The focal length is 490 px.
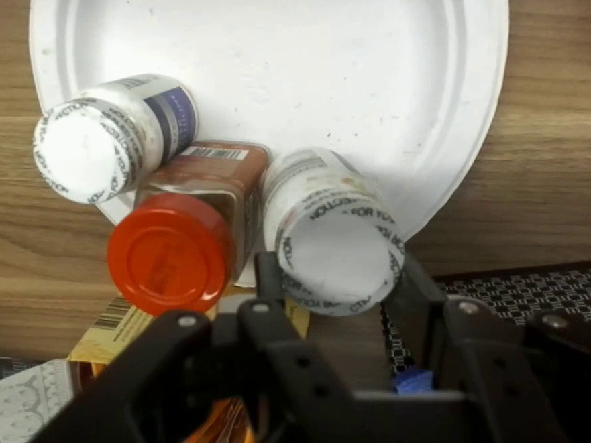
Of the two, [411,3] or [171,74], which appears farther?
[171,74]

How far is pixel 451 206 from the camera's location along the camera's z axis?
260mm

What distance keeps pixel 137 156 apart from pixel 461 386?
13.4cm

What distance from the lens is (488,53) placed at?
21.4 cm

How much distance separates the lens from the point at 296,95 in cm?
24.6

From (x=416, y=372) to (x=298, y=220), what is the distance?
0.369 ft

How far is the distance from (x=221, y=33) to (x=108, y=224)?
0.422 feet

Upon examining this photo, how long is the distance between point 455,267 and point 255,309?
17.6 cm

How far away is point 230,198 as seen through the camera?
0.593 ft

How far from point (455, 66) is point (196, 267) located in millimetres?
144

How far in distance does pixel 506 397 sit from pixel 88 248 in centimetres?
25.9

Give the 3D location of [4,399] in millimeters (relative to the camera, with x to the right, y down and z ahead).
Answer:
(-138, 85, 221)

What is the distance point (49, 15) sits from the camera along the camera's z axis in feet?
0.731

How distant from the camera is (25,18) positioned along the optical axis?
243 mm

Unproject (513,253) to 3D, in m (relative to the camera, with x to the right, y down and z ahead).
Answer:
(0.111, 0.017, 0.266)

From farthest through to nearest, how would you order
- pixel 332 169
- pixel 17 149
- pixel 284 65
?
1. pixel 17 149
2. pixel 284 65
3. pixel 332 169

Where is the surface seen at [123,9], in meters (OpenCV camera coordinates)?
(-0.085, -0.106, 0.236)

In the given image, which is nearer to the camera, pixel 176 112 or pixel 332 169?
pixel 332 169

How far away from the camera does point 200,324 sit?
0.115 m

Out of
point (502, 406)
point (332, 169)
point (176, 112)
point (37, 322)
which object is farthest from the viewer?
point (37, 322)

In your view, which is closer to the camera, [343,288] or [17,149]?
[343,288]

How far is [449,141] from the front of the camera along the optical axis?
0.758 feet

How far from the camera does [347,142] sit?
0.828 feet
